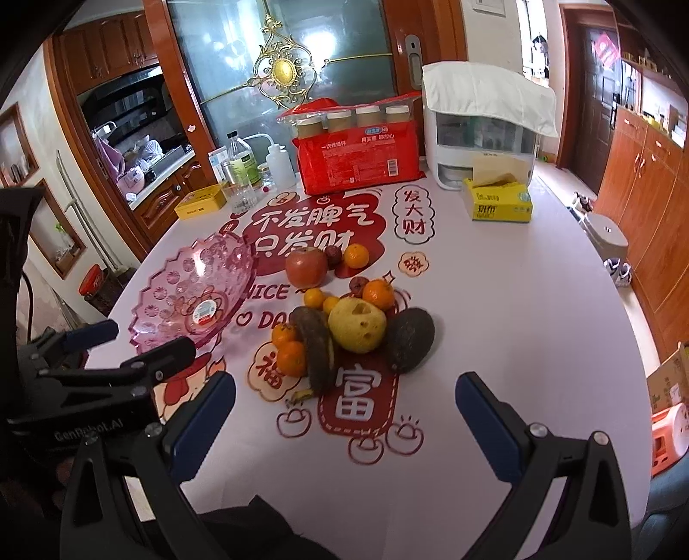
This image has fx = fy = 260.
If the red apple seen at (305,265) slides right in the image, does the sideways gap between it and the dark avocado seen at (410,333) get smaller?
yes

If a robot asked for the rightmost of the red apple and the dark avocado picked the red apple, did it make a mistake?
yes

